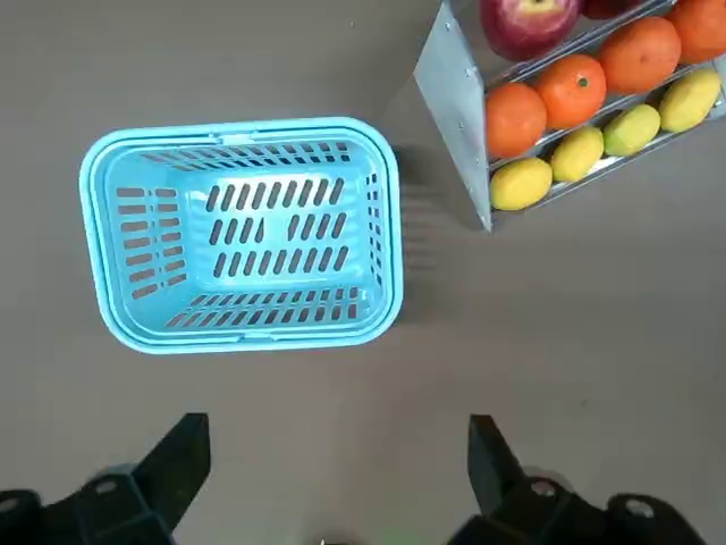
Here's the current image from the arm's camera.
> What distance along the pointing axis separates the jaws from the apple at (523,28)? Measure in inches. Roughly is fine.
9 in
> left/right + up/down from the gripper axis to the apple at (523,28)
Measure in inches. Roughly is fine.
5 in to the right; 9 in up
